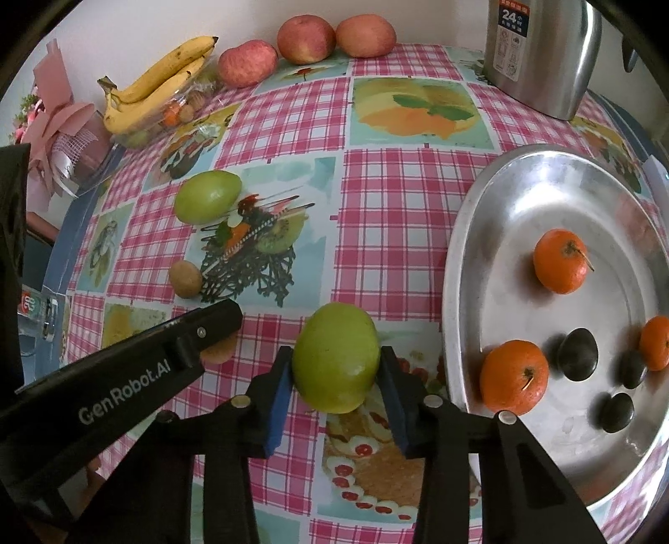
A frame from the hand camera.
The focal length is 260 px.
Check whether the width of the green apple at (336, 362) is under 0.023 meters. no
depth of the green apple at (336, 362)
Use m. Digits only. 0.098
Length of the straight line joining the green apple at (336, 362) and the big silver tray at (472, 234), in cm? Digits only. 8.5
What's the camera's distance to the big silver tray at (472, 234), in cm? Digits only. 10.7
